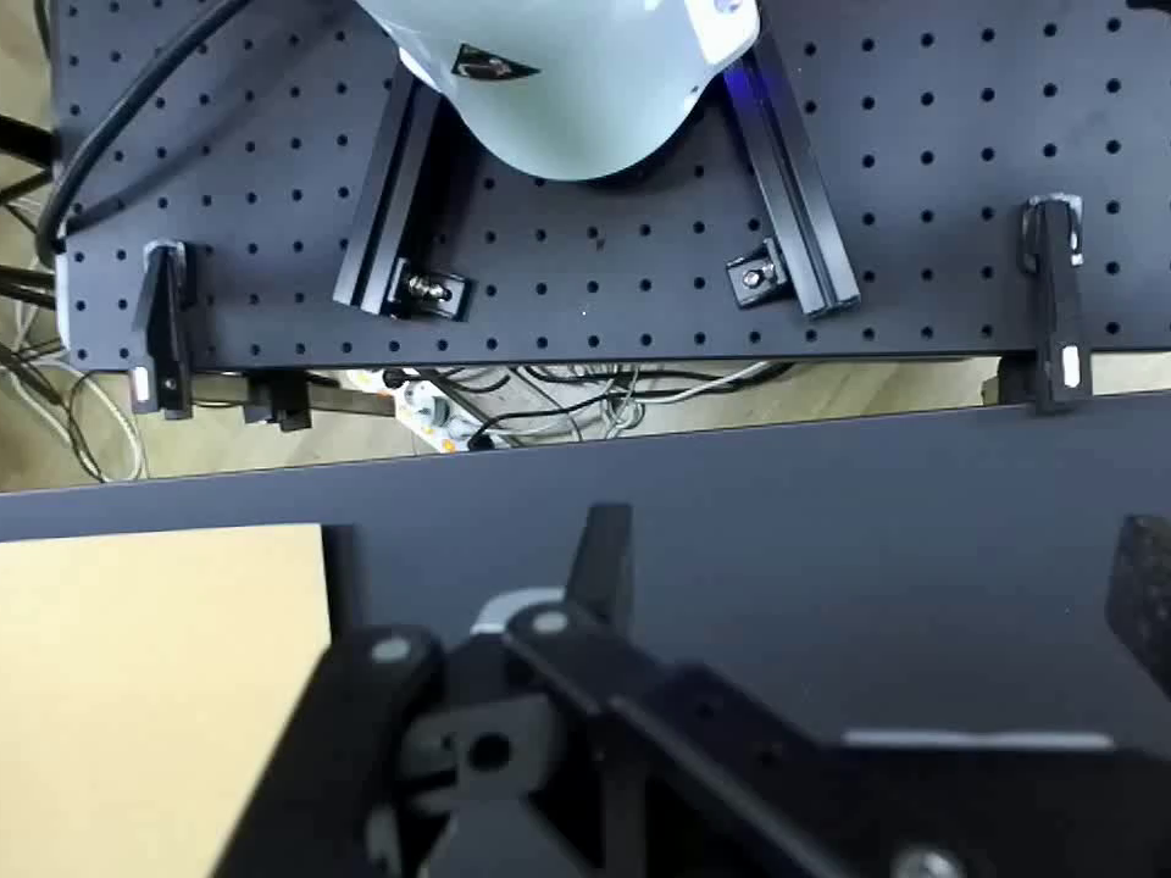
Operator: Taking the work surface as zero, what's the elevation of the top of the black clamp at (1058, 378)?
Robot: 31 millimetres
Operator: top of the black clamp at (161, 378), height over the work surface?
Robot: 28 millimetres
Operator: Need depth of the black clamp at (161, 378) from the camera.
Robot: 526 millimetres
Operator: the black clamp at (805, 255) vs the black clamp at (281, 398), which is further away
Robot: The black clamp at (281, 398)
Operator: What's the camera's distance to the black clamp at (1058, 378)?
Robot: 432 millimetres
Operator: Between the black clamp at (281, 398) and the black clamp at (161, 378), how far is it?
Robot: 87 millimetres
